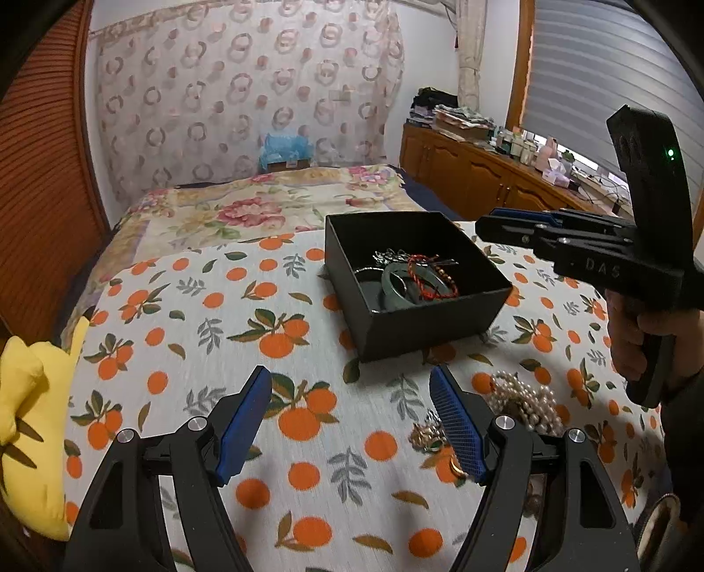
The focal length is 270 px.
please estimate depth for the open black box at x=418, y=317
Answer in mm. Roughly 175 mm.
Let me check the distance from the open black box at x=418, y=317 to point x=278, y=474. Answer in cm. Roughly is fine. approx 14 cm
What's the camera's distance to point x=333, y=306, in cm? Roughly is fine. 24 cm or so.
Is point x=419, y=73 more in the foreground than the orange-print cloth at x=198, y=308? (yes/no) No
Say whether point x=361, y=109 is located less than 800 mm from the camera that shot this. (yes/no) No
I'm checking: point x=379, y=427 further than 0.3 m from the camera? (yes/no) No
